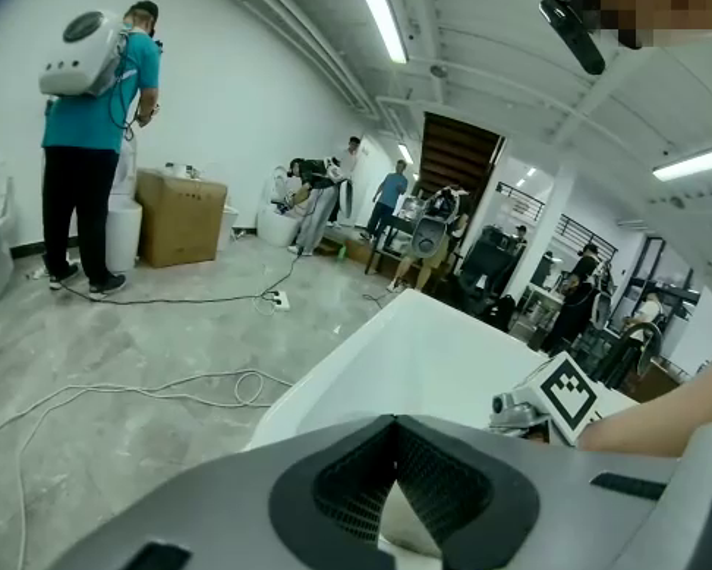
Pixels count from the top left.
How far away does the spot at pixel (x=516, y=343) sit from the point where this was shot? I'd estimate 589 mm.
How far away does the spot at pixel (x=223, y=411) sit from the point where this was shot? I'd estimate 676 mm.
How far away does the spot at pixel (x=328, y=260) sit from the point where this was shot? I'd estimate 3004 mm.
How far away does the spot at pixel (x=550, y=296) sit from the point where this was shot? I'd estimate 2251 mm.
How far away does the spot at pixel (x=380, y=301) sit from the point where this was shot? I'd estimate 2184 mm.
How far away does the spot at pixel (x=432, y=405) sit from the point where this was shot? I'd estimate 681 mm.
